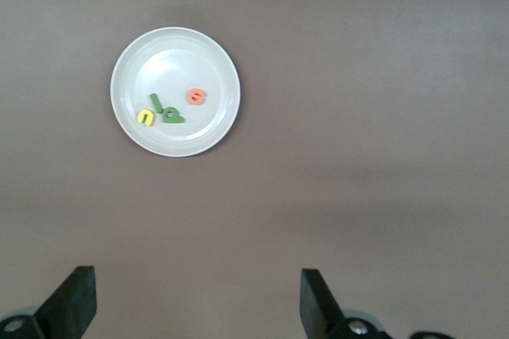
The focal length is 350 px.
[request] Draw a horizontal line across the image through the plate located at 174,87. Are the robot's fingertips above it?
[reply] no
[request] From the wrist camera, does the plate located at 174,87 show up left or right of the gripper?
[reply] left
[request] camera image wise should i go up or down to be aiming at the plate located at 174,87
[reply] up
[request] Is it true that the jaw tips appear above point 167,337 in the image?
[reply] yes
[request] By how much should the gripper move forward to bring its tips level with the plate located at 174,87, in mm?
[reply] 408
